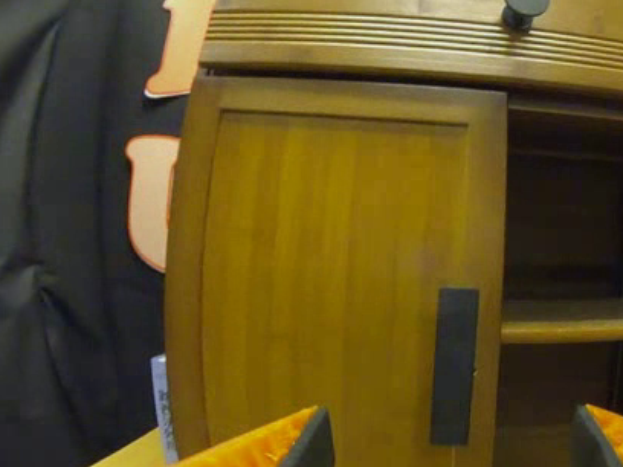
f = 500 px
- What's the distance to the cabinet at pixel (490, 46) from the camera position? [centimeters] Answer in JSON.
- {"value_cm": 36.7}
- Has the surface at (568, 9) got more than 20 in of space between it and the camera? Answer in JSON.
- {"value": false}
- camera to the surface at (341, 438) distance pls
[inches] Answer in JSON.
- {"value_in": 15.6}
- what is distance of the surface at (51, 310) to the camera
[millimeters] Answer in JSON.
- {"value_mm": 996}
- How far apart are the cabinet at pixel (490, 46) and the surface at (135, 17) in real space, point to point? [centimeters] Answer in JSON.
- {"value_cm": 100.4}
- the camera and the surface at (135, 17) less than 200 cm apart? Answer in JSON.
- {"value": true}
